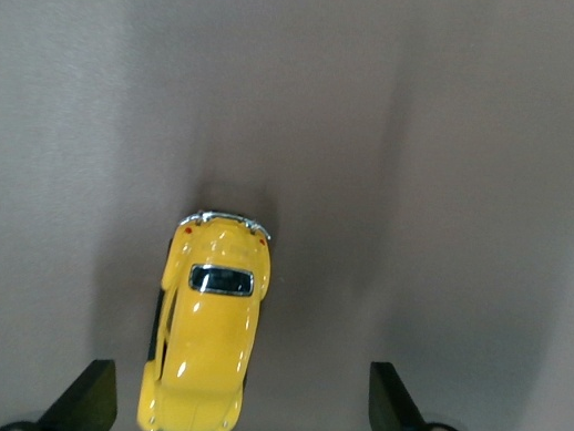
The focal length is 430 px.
**Question:** Depth check: is the spot at (x=419, y=299) in front of the spot at (x=90, y=19) from the camera's point of view? Return a boolean.
**Answer:** False

**Question:** camera to the car at (x=205, y=328) distance pls
**Answer:** 0.153m.

**Question:** Which one's nearer, the spot at (x=232, y=322) or the spot at (x=549, y=115)?
**Answer:** The spot at (x=232, y=322).

**Question:** If I'm looking through this camera, how far away is the spot at (x=71, y=131)?
**Answer:** 0.160m.

**Question:** distance the spot at (x=71, y=131) and the car at (x=205, y=328)
**Answer:** 0.090m.

**Question:** In this picture, how far from the camera is the spot at (x=90, y=325)?
**Answer:** 0.179m.

**Question:** What is the depth value of the spot at (x=410, y=41)?
**Answer:** 0.180m.

